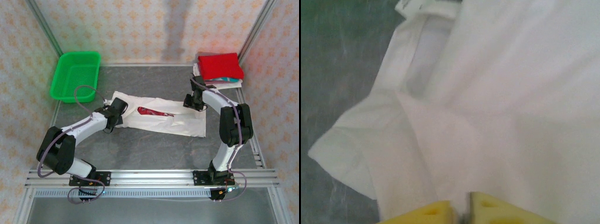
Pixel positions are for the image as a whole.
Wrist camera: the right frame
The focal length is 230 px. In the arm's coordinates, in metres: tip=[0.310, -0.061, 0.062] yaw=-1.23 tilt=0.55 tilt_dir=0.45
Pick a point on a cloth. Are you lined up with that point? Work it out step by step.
Cloth: pixel (536, 96)
Where the gripper would land: (458, 205)
Offset right in the picture: about 0.044 m
Offset up in the picture: about 0.051 m
Picture right, in the arm's axes = (cos(yaw), sin(yaw)) = (cos(-1.23), sin(-1.23)) = (0.334, -0.942)
Picture up, in the arm's axes = (-sin(yaw), cos(yaw)) = (0.942, 0.334)
Move = offset right * picture right + offset up * picture up = 0.044 * (0.334, -0.942) + 0.051 * (0.942, 0.334) = (0.063, -0.024) m
New position = tip + move = (0.310, -0.061) + (0.063, -0.024) = (0.373, -0.085) m
Length of the move = sqrt(0.063^2 + (-0.024)^2) = 0.067 m
Lined up (within 0.02 m)? 0.067 >= 0.02, so no
